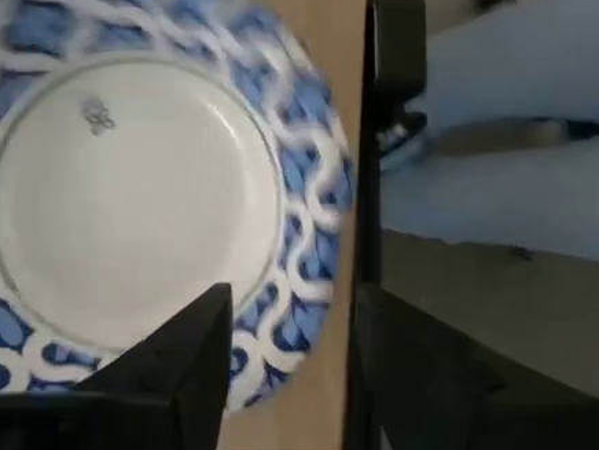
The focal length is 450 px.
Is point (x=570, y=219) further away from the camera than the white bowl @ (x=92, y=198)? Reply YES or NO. YES
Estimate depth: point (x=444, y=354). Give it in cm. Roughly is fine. 7 centimetres
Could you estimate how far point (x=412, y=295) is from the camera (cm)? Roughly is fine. 109 centimetres
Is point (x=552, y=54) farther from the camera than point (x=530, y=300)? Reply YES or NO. NO
